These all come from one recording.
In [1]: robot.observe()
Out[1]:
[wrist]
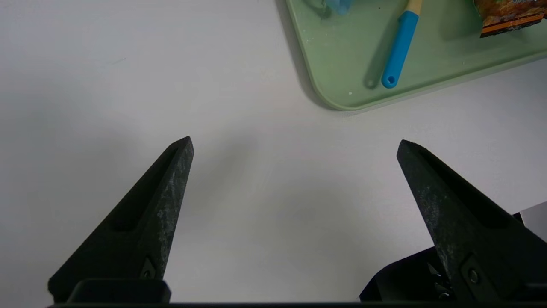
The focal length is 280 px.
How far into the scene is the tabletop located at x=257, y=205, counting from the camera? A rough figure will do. approximately 232 millimeters
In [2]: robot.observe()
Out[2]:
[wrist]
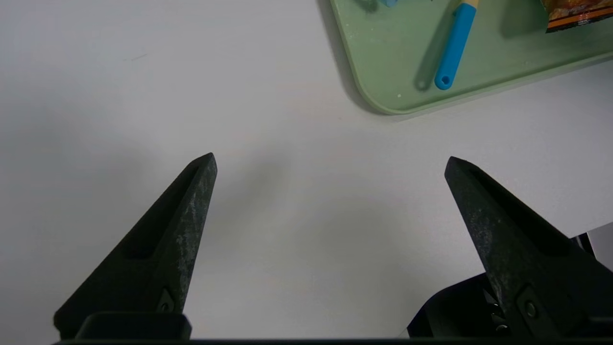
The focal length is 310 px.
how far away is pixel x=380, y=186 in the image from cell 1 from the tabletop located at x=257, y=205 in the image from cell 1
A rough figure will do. approximately 114 millimeters
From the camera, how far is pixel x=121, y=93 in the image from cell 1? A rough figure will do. approximately 220 millimeters
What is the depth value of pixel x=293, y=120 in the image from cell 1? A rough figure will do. approximately 240 millimeters
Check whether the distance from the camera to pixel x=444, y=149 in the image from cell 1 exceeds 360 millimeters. no
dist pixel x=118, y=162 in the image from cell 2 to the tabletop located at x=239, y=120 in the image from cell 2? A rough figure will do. approximately 89 millimeters
